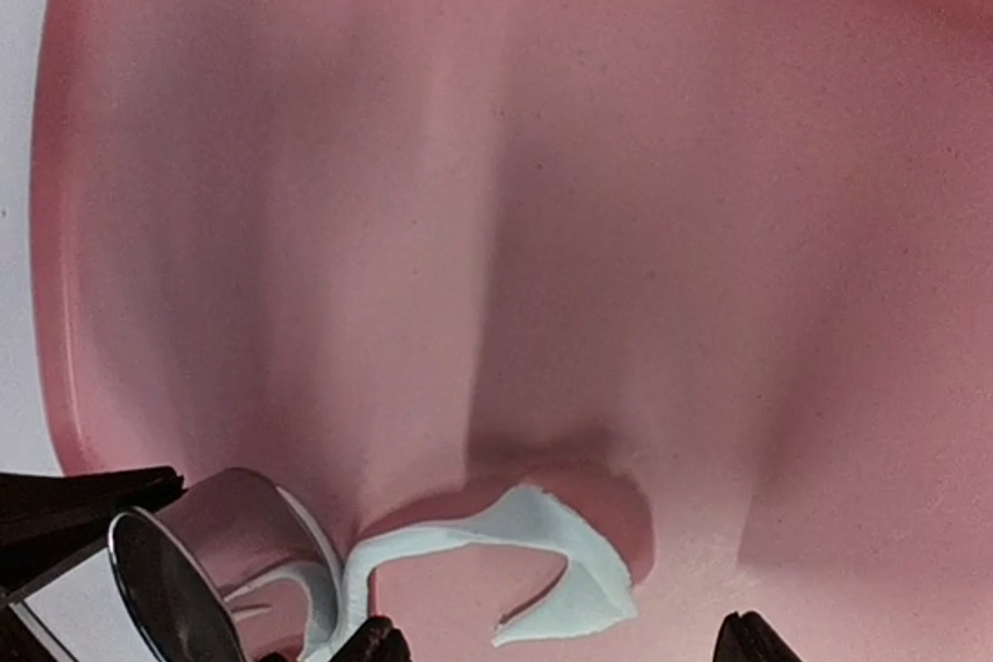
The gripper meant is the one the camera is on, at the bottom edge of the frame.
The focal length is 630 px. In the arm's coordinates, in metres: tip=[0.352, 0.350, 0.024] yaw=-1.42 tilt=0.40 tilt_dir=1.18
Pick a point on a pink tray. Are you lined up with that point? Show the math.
Pink tray: at (750, 204)
Going straight down, the gripper lands at: (616, 574)
Offset right in the picture ≈ 0.020 m
Offset up in the picture ≈ 0.069 m
Picture right, in the arm's axes = (cos(yaw), sin(yaw)) = (cos(-1.42), sin(-1.42)) = (0.150, -0.989)
Picture up, in the arm's axes = (-sin(yaw), cos(yaw)) = (0.989, 0.150)
Move = offset right · picture right + offset up · picture up = 0.020 · (0.150, -0.989) + 0.069 · (0.989, 0.150) = (0.071, -0.009) m
Goal = tip + move = (0.352, 0.350) + (0.071, -0.009) = (0.423, 0.341) m
Length of the move = √(0.071² + (-0.009)²) = 0.072 m
Lined up (within 0.02 m)? 0.072 ≥ 0.02, so no
